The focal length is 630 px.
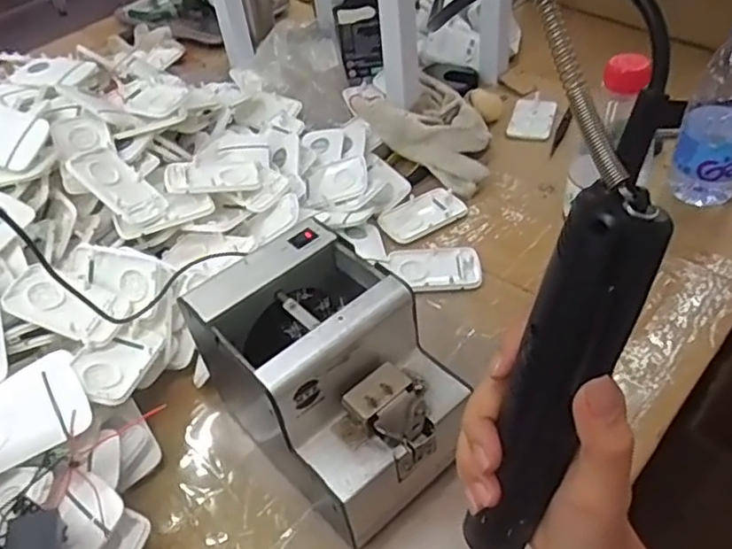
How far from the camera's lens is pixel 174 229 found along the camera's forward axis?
0.65 m

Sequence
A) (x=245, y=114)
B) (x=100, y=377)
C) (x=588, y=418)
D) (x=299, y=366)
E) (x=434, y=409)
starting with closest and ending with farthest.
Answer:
(x=588, y=418) < (x=299, y=366) < (x=434, y=409) < (x=100, y=377) < (x=245, y=114)

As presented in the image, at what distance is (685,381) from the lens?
1.721ft

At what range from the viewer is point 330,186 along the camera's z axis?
2.425 ft

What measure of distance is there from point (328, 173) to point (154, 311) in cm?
28.7

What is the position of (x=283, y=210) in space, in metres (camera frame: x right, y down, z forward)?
(-0.086, -0.067, 0.653)

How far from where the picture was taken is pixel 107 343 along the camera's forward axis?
54.3 cm

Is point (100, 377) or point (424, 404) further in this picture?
point (100, 377)

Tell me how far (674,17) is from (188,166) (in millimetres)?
765

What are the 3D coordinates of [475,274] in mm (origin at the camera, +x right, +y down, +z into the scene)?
(112, 0, 642)

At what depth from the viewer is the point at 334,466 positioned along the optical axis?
1.380ft

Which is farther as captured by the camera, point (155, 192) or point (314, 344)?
point (155, 192)

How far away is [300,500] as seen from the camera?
49.3 cm

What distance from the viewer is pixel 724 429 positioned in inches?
47.08

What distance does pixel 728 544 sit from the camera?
91.5cm

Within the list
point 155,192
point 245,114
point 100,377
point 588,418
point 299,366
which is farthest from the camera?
point 245,114

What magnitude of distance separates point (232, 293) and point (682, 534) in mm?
854

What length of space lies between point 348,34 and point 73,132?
0.41 m

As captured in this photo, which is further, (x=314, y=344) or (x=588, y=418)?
(x=314, y=344)

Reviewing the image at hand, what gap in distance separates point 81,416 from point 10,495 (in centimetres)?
6.9

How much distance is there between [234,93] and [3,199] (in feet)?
1.42

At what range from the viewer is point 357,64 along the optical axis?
0.92 m

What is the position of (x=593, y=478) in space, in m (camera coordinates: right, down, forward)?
(0.092, 0.083, 0.254)
